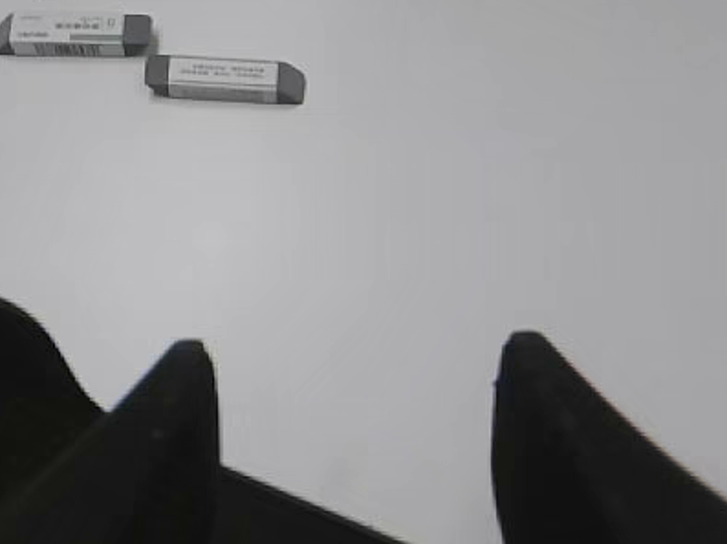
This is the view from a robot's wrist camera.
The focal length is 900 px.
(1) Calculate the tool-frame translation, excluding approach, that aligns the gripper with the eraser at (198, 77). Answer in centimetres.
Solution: Left: 6 cm and down: 3 cm.
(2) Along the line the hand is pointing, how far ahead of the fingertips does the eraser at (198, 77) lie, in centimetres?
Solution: 26 cm.
